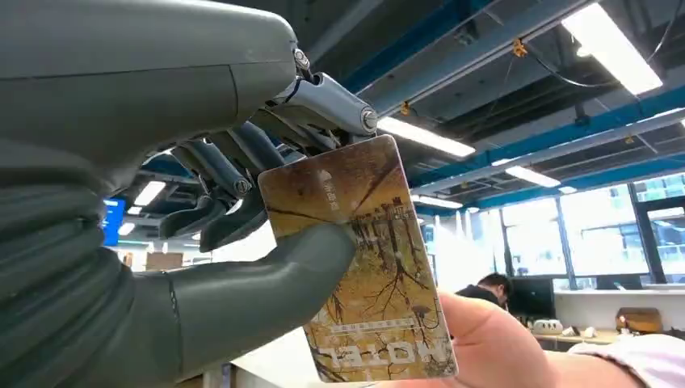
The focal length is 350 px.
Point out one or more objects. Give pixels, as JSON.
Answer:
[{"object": "card", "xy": [363, 267]}]

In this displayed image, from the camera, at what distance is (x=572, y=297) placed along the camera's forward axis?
2084 mm

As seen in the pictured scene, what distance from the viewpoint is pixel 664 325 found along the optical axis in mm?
1743

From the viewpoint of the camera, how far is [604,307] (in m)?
1.952
